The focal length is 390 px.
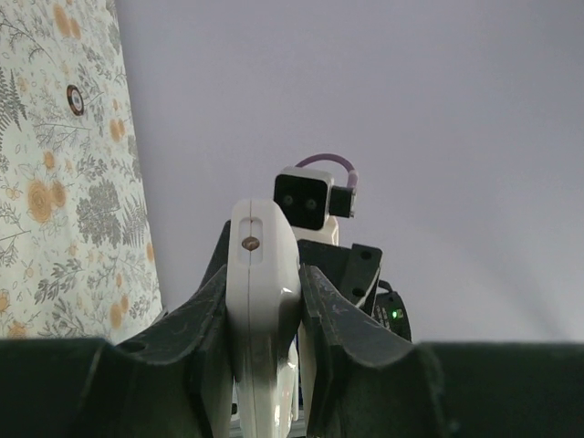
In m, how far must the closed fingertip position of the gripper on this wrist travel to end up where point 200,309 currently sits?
0.06

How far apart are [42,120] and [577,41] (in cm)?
98.4

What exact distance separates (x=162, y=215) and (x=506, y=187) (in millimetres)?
723

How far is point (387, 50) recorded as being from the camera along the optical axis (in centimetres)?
80.4

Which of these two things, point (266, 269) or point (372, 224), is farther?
point (372, 224)

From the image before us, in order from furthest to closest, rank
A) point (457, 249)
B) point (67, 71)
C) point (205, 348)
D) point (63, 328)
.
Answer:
point (457, 249) → point (67, 71) → point (63, 328) → point (205, 348)

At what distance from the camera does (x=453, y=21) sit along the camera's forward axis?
31.71 inches

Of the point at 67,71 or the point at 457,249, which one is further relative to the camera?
the point at 457,249

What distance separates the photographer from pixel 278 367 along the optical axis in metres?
0.12

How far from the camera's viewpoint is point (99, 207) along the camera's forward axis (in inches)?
21.55

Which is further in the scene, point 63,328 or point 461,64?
point 461,64

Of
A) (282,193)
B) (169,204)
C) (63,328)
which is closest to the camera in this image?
(282,193)

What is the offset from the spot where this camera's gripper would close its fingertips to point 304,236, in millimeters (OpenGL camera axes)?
(17, 6, -156)

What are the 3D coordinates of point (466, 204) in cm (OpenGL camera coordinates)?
(36.9, 3.0, -84.1)

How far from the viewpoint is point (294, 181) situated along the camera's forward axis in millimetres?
295

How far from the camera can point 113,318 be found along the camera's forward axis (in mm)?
540

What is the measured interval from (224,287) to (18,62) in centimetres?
42.2

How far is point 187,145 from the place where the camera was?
2.596ft

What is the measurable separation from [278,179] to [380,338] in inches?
8.93

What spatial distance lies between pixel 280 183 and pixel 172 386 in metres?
0.26

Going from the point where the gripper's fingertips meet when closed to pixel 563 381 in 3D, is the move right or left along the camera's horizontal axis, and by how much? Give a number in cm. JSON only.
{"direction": "right", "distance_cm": 3.0}

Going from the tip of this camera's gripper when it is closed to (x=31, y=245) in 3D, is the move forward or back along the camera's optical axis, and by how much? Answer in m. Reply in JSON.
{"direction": "forward", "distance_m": 0.224}

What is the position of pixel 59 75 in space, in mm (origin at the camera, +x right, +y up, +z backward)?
(-289, 179, -475)

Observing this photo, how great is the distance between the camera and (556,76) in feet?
2.71

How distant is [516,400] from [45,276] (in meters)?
0.45

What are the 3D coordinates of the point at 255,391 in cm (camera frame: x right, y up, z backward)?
(-1.2, -5.3, -12.0)

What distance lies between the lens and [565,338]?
88.4 centimetres
